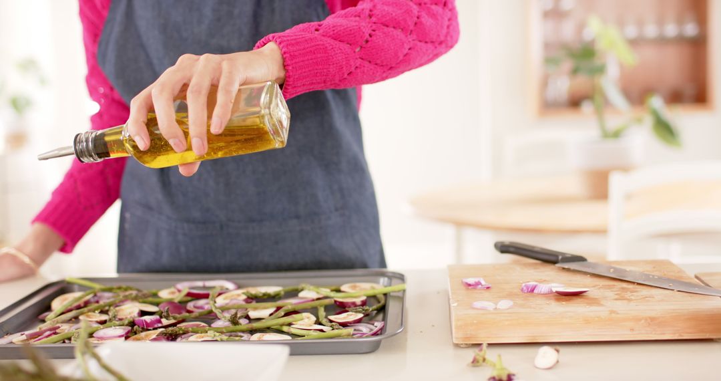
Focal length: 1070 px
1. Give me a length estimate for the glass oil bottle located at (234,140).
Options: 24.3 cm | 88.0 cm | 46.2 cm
24.3 cm
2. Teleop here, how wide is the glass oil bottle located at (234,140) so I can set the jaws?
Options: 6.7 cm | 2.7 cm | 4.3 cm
6.7 cm
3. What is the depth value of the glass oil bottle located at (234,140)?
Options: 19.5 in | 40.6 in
40.6 in
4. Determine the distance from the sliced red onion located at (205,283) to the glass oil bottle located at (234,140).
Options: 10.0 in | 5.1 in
10.0 in
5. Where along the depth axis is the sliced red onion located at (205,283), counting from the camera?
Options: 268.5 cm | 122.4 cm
122.4 cm
